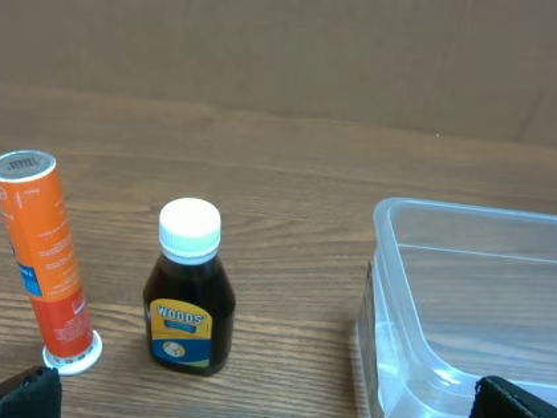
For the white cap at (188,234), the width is 2.8 centimeters.
